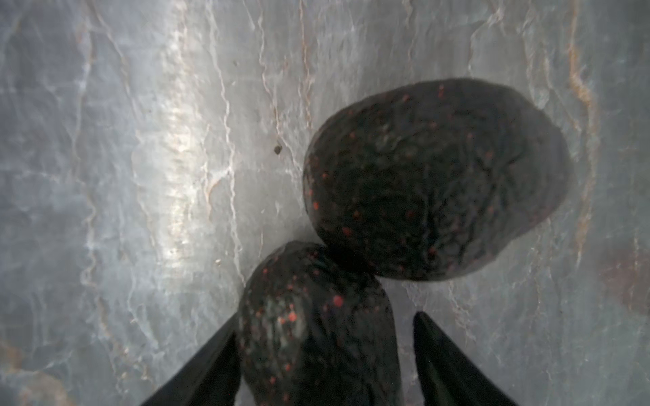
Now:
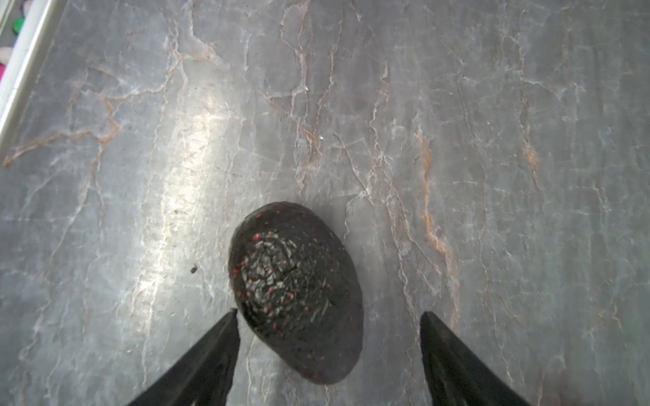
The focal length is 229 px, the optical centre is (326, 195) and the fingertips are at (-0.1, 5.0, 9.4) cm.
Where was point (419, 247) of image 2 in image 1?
[559, 96]
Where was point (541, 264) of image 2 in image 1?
out of view
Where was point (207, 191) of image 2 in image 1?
[274, 26]
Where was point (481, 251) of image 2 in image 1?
[629, 98]
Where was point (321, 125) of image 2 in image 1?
out of view
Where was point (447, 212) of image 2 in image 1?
[597, 43]
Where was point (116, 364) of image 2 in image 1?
[207, 277]
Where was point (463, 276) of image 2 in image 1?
[605, 132]
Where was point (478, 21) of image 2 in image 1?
out of view
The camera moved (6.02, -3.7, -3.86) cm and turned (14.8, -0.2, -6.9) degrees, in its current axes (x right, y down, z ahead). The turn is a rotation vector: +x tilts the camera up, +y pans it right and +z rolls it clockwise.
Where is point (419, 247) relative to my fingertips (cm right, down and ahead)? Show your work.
Match in image 1: (559, 96)
Lens distortion: small
With the camera's turn undone = (559, 96) rotated by (-14.8, 0.2, 6.9) degrees = (553, 186)
Parallax in x = 553 - 419 = 134 px
Pixels from centre = 553 - 326 = 227 px
Depth = (focal length * move right - pixels from centre * move ahead) / parallax = (229 * 6.02 - 227 * (-3.86)) / 134 = (1378.58 - (-876.22)) / 134 = 2254.8 / 134 = 16.8 cm
Right of the camera ~ 6.9 cm
Down from the camera ~ 3.5 cm
Offset = (right, down, depth) - fingertips = (6.9, 3.5, 16.8) - (-0.1, 5.0, 9.4) = (7.0, -1.5, 7.4) cm
Between the fingers? no
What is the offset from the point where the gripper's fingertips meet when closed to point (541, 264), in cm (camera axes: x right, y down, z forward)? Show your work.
Match in image 1: out of view, so can't triangulate
Depth by eye ~ 18.7 cm
Right of the camera ~ 17.6 cm
Down from the camera ~ 5.2 cm
Offset = (right, down, depth) - fingertips = (17.6, 5.2, 18.7) - (-0.1, 5.0, 9.4) = (17.7, 0.2, 9.3) cm
Between the fingers? no
